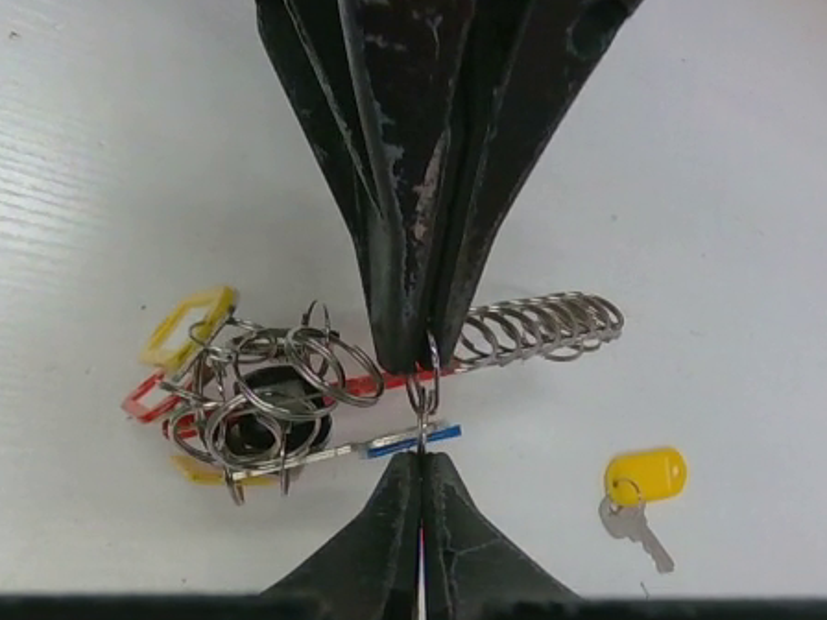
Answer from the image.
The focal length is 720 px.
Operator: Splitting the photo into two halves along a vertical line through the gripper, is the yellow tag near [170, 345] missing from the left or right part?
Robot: Right
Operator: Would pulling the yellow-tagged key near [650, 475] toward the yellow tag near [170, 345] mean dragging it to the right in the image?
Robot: No
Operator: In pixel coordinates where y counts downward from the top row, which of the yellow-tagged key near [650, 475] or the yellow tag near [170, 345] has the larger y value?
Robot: The yellow-tagged key
